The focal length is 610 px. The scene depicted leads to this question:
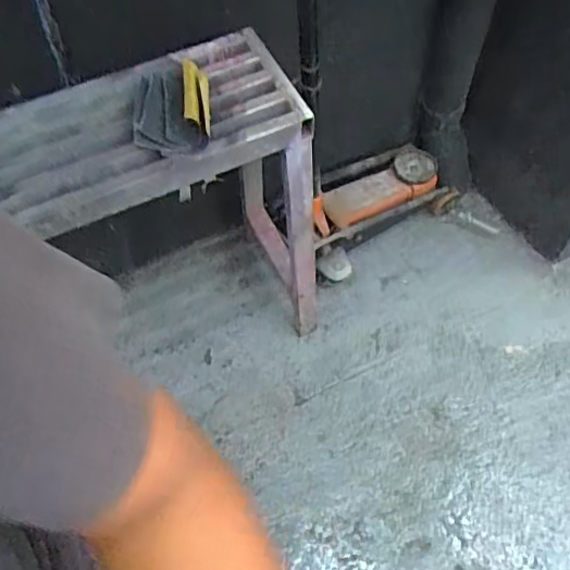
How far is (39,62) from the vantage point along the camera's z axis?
1.19 meters

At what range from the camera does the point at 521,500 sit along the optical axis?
136.3 cm

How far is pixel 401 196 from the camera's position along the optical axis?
172.2 cm

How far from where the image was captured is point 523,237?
1.75 meters

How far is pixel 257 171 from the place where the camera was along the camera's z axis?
1.51 meters

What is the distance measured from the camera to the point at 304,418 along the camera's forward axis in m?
1.52

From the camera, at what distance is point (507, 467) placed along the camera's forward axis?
1.40 meters

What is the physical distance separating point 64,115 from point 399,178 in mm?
980

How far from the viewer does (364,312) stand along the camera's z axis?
164.7 cm

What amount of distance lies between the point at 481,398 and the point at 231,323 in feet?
2.22

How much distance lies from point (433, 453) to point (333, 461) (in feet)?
0.77

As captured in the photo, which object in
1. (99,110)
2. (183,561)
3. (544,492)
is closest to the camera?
(183,561)

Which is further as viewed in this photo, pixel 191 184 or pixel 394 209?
pixel 394 209

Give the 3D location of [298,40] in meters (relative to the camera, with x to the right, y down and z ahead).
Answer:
(0.026, -0.461, 1.143)

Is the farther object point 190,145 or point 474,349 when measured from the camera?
point 474,349

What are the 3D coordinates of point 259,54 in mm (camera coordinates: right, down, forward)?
(-49, -439, 1155)

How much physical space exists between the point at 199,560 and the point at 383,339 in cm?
130.7

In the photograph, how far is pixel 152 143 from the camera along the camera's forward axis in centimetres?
100.4

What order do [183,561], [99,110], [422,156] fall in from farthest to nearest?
[422,156], [99,110], [183,561]

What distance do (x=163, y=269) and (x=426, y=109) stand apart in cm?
94.0

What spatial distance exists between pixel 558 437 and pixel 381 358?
0.46 meters

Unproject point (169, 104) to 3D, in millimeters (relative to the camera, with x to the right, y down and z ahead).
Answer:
(-198, -307, 1033)

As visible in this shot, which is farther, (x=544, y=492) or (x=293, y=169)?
(x=544, y=492)
